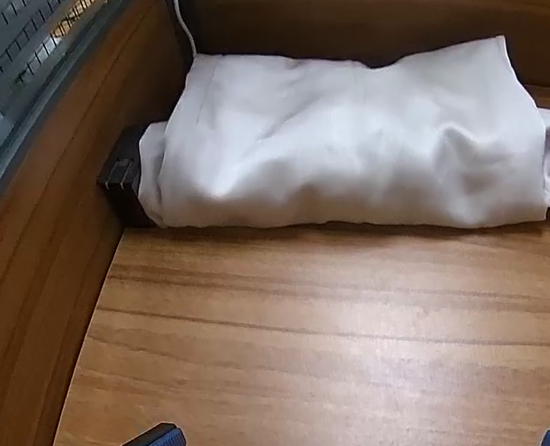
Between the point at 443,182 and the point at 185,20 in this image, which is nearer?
the point at 443,182

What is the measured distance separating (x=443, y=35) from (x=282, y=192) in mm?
216

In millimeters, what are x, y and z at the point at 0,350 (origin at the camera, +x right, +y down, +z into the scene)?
(-164, 68, 287)

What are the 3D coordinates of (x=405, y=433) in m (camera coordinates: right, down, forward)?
(0.073, 0.121, 0.292)

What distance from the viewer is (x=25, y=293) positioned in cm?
31.1

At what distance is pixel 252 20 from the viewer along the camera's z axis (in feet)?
1.648

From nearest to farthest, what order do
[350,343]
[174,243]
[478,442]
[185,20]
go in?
1. [478,442]
2. [350,343]
3. [174,243]
4. [185,20]

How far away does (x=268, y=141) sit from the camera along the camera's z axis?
393 mm

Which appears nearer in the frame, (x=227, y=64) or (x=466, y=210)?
(x=466, y=210)

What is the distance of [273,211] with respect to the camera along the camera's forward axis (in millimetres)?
388

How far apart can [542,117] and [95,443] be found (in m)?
0.388

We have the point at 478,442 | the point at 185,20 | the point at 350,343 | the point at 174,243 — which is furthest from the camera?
the point at 185,20

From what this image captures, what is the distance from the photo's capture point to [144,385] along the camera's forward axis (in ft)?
1.126

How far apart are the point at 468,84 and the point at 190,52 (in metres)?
0.274

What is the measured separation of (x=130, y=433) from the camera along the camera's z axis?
32.4cm

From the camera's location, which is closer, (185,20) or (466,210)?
(466,210)

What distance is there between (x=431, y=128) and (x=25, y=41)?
0.283 meters

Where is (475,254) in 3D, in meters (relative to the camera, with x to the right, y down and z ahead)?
(0.136, 0.020, 0.357)

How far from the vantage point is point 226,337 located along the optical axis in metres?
0.354

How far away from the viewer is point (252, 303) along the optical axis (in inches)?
14.41

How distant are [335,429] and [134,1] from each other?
360 mm

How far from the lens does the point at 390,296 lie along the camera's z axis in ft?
1.147

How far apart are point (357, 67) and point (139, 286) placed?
0.250 m
